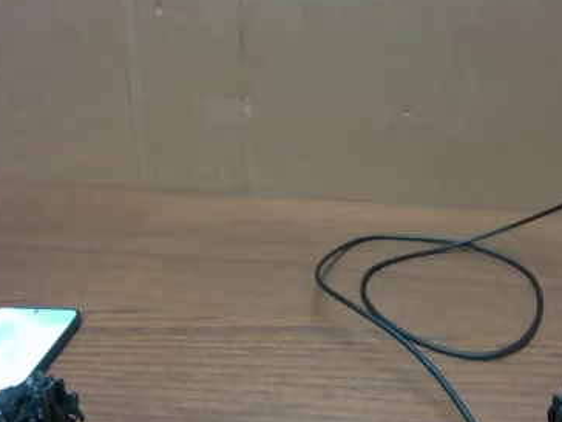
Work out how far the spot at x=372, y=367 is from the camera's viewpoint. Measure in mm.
359 mm.

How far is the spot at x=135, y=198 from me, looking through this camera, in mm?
658 mm.

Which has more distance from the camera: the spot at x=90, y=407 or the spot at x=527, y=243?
The spot at x=527, y=243.

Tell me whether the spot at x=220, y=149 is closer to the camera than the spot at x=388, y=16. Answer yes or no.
No.

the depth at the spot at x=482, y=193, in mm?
596 mm.

